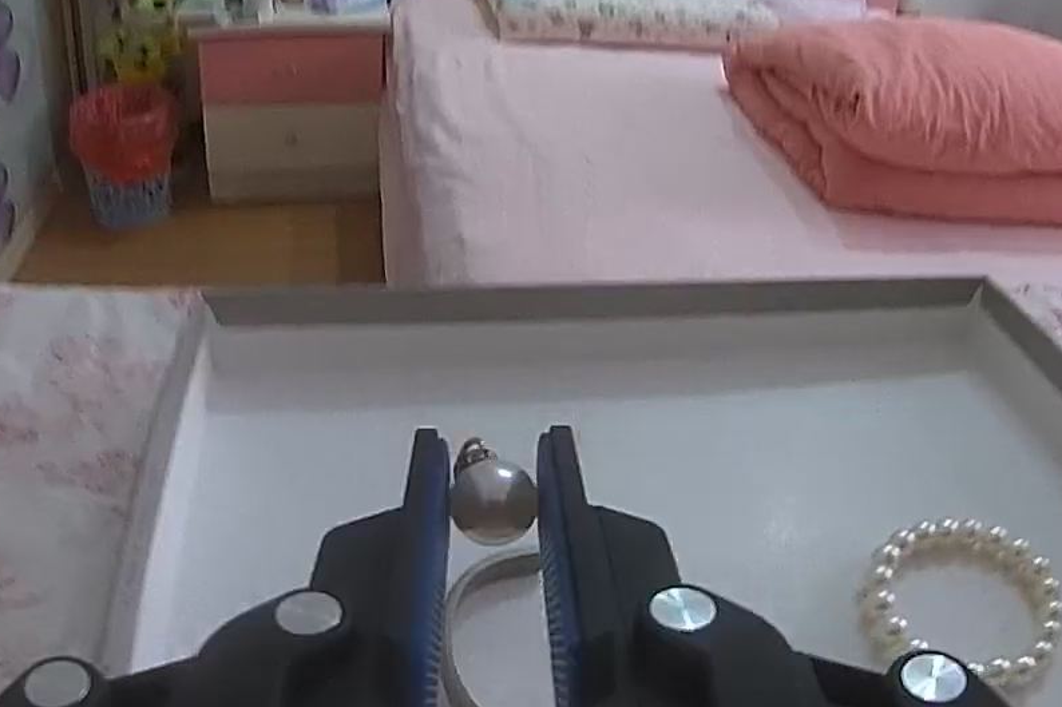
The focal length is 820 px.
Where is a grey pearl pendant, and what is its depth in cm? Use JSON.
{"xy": [492, 495], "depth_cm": 11.8}
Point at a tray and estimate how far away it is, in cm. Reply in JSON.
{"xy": [781, 422], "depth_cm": 27.5}
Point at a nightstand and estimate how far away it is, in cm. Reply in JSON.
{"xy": [292, 91], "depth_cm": 181.7}
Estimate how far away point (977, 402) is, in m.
0.29
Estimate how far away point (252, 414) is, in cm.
26.3
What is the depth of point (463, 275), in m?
0.94
